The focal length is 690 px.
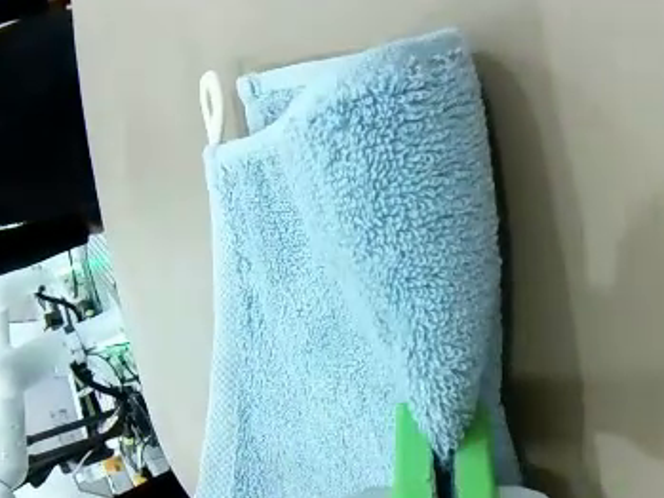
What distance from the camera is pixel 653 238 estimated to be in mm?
117

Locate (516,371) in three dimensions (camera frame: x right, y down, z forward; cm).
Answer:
(4.4, 3.0, 16.2)

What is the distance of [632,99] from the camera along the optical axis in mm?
113

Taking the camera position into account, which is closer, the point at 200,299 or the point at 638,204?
the point at 638,204

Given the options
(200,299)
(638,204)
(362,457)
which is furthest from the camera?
(200,299)

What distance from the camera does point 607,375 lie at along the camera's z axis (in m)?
0.14

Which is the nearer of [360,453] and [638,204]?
[638,204]

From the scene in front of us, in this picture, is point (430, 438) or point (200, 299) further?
point (200, 299)

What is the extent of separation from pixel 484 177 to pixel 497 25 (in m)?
0.03

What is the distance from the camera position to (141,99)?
427mm

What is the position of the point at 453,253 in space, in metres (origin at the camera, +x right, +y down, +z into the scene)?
(0.024, 0.001, 0.133)

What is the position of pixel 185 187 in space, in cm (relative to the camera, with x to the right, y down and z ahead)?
(-8.2, -3.4, 37.8)

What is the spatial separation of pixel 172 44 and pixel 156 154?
0.10 meters

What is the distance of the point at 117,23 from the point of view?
1.481ft

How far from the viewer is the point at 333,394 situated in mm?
200

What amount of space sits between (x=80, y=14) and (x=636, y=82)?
0.58 metres

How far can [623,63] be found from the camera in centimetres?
11.3

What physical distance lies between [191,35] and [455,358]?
0.24 metres

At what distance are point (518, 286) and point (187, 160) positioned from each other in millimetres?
249

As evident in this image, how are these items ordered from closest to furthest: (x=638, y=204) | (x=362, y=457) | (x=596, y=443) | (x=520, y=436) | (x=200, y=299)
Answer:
(x=638, y=204)
(x=596, y=443)
(x=520, y=436)
(x=362, y=457)
(x=200, y=299)

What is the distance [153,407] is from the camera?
705 millimetres

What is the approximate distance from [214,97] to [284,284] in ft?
0.41

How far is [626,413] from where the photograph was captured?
0.13 meters
